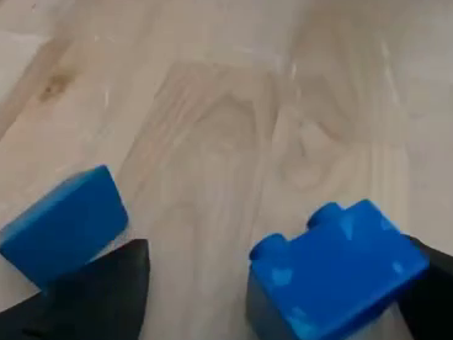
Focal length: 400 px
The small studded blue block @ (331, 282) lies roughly 3 centimetres from the fingertips.
